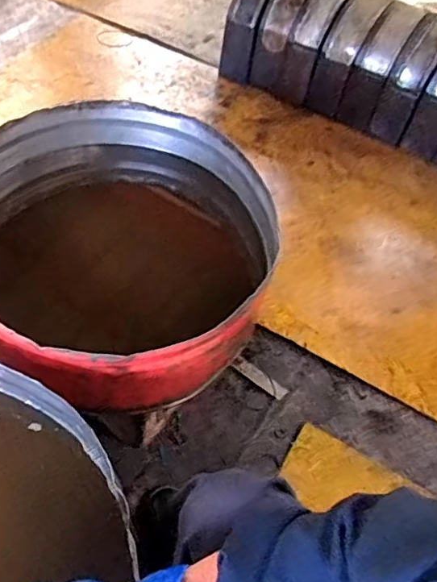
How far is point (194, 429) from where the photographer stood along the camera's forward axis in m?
1.00

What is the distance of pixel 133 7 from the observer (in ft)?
6.00

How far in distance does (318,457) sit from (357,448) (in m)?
0.08

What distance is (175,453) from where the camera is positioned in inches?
38.33

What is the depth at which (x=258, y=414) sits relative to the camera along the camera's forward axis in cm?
105.1

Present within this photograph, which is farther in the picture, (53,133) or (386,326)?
(386,326)

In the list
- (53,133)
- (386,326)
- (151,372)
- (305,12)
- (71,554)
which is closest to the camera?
(71,554)

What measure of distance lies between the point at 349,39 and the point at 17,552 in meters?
1.34

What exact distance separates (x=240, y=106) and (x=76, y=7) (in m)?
0.73

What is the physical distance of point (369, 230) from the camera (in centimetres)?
134.5

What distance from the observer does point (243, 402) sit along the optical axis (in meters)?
1.06

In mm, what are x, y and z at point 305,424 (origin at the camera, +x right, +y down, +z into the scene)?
(157, 257, 1054)

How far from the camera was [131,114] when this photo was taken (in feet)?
3.30

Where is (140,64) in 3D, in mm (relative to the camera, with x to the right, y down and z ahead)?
(-246, -683, 1638)

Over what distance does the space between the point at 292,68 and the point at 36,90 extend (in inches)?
28.42

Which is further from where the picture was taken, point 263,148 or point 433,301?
point 263,148

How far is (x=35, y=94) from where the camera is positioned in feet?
5.00

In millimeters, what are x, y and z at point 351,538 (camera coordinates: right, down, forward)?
(92, 179, 399)

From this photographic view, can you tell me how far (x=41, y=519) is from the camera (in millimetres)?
630

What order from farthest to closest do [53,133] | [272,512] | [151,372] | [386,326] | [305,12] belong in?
1. [305,12]
2. [386,326]
3. [53,133]
4. [151,372]
5. [272,512]

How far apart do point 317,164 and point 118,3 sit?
3.155 ft

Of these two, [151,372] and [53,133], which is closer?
[151,372]

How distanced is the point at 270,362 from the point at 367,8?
885 millimetres
